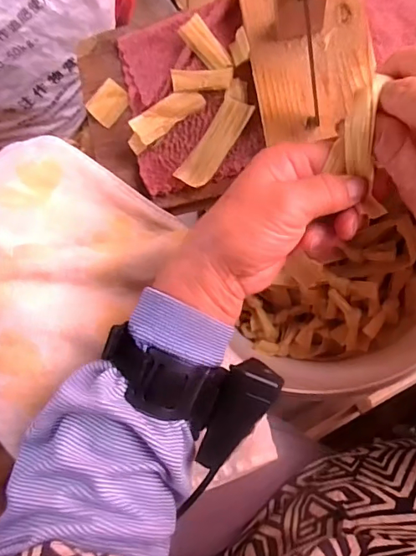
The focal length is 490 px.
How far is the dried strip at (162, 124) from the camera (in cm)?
38.5
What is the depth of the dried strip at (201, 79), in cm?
38.3
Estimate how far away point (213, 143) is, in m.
0.378
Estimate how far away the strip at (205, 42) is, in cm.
38.2
